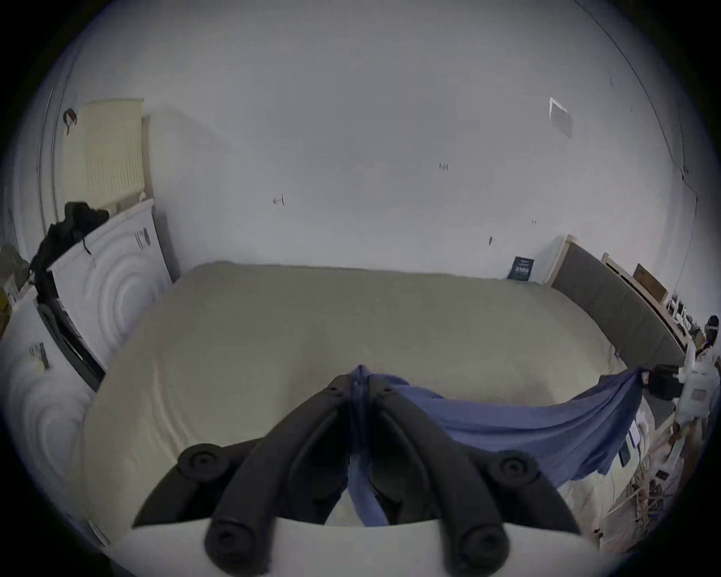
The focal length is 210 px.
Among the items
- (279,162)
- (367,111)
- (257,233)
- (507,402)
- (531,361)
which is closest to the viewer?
(507,402)

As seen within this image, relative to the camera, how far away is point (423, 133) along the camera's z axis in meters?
0.655

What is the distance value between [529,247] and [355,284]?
999 mm

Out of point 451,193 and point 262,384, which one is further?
point 451,193

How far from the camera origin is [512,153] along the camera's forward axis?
67.0cm

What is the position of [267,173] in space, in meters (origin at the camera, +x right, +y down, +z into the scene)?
(-0.368, -0.457, 0.713)

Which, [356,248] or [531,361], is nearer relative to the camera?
[531,361]

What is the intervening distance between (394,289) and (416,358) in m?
0.332

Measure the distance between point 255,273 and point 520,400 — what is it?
1014 mm

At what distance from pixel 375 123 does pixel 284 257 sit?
2.237 ft

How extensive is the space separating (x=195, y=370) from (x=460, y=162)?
1137 mm

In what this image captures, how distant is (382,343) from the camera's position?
57.1 centimetres

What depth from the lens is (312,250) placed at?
2.986ft

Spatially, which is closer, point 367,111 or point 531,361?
point 531,361

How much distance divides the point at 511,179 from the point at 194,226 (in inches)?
59.54

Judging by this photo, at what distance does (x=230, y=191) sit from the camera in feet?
2.396

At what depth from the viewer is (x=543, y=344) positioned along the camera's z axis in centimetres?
58.5

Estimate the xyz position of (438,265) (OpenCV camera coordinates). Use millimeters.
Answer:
(371, -113, 977)

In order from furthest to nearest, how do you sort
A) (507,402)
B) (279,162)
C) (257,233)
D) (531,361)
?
(257,233), (279,162), (531,361), (507,402)

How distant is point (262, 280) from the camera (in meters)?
0.776

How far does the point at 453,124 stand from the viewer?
2.052 feet

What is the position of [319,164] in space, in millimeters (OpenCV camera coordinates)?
(-157, -475, 712)

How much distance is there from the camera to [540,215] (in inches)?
32.75
